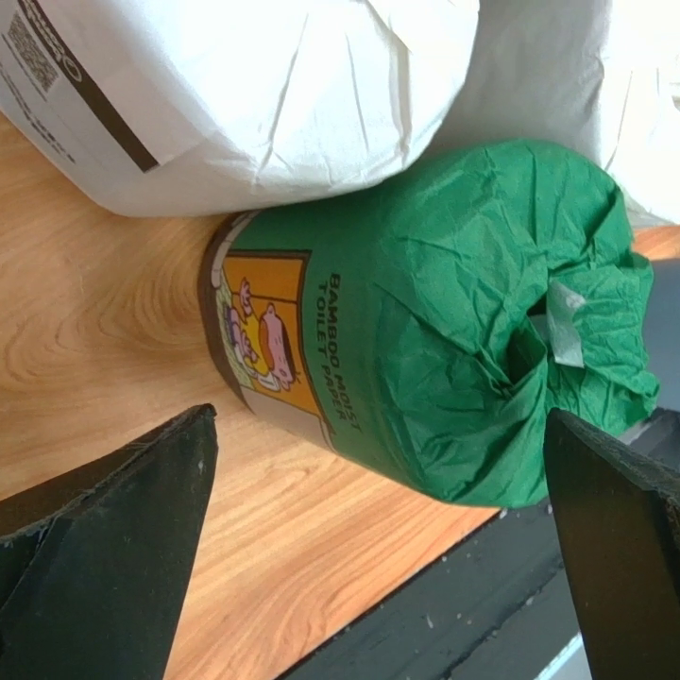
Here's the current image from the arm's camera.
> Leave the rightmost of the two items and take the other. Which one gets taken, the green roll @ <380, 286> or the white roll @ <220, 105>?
the white roll
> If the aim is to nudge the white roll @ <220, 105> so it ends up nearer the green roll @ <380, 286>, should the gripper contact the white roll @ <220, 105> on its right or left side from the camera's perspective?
left
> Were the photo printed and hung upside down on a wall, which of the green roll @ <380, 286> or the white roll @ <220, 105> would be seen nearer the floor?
the white roll
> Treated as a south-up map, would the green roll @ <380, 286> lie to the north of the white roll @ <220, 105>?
yes
